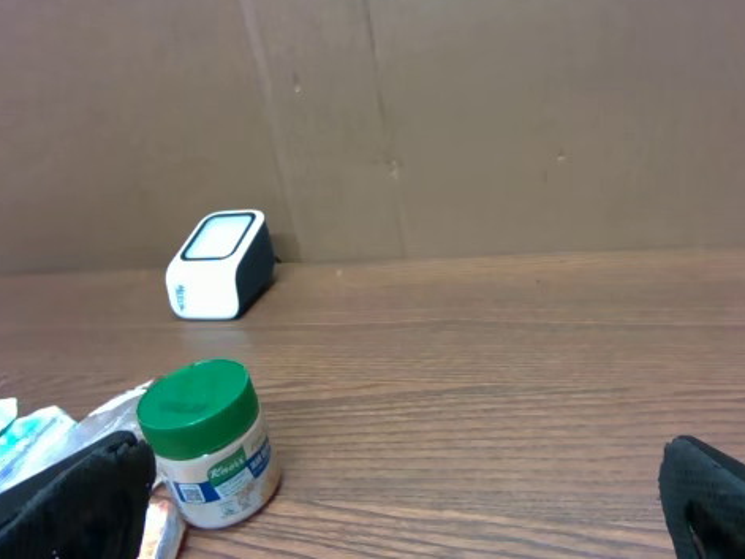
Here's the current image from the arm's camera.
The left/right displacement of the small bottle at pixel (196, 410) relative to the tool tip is 125 mm to the left.
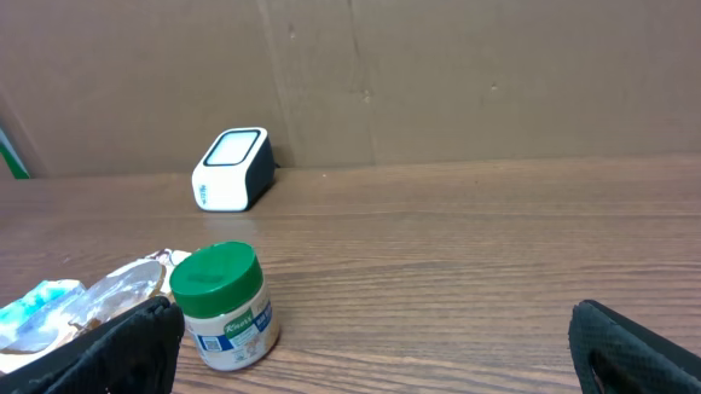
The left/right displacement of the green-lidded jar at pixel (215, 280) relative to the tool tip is 125 mm to the left.
